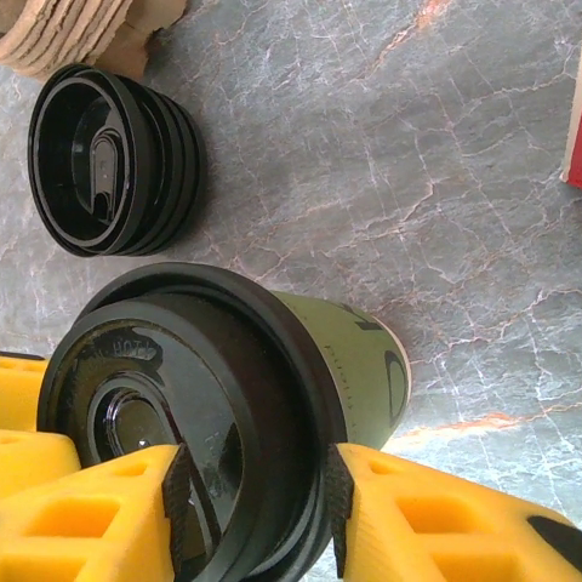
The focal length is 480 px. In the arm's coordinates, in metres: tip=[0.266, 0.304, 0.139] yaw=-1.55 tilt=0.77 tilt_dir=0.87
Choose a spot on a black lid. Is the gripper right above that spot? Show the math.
Black lid: pixel (190, 412)
Spot straight below the gripper: (269, 459)
Gap right in the image ≈ -0.021 m
Gap up in the image ≈ 0.007 m
Image right, in the arm's axes = (cos(yaw), sin(yaw)) = (cos(-1.55), sin(-1.55)) = (0.021, -1.000)
Image up, in the arm's axes = (-sin(yaw), cos(yaw)) = (1.000, 0.021)
Move = gap right * image right + gap up * image up = -0.021 * (0.021, -1.000) + 0.007 * (1.000, 0.021) = (0.007, 0.021) m
New position = tip + move = (0.266, 0.304) + (0.007, 0.021) = (0.273, 0.325) m
Length of the move = sqrt(0.007^2 + 0.021^2) = 0.022 m
Lined up (within 0.02 m)? 0.022 >= 0.02, so no
